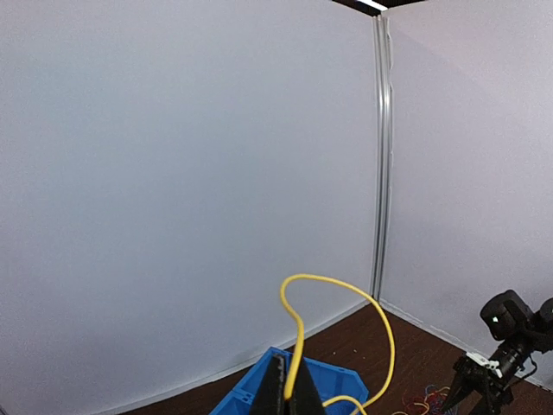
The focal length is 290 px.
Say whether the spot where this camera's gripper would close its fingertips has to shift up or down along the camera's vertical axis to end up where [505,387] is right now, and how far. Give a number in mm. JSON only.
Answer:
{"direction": "down", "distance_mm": 206}

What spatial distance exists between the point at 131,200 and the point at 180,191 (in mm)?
98

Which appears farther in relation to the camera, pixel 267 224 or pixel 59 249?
pixel 267 224

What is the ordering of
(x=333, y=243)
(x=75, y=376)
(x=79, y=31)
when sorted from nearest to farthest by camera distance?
(x=79, y=31), (x=75, y=376), (x=333, y=243)

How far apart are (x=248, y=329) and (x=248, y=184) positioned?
372 millimetres

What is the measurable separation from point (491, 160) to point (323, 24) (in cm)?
54.3

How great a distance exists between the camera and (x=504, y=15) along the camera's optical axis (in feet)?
1.444

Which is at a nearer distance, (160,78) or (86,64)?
(86,64)

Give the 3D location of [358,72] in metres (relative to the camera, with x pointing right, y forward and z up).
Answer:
(0.209, 0.736, 0.406)

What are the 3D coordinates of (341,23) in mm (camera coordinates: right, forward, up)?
(158, 668, 526)

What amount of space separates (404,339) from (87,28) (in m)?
1.057

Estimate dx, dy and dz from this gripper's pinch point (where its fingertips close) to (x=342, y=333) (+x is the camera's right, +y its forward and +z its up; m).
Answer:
(0.173, 0.713, -0.294)

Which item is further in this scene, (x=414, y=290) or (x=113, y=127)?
(x=414, y=290)

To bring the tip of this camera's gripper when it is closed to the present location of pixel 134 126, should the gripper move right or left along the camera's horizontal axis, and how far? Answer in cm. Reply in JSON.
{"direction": "left", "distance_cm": 27.3}

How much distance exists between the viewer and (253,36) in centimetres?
54.8

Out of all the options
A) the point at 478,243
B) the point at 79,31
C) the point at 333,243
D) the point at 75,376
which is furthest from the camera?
the point at 333,243

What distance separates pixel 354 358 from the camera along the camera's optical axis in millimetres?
700

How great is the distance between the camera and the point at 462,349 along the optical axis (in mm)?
659

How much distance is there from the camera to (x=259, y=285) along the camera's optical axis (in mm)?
702

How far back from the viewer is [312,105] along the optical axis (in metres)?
0.676

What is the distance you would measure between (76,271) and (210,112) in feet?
1.341

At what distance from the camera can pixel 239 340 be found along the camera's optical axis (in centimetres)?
70.4

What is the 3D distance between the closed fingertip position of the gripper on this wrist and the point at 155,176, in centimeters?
49.9

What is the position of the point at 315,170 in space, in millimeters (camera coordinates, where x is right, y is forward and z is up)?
(80, 724, 114)

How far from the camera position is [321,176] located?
740 millimetres

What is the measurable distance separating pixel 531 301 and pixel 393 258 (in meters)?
0.467

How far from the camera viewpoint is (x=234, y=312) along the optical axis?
0.678 meters
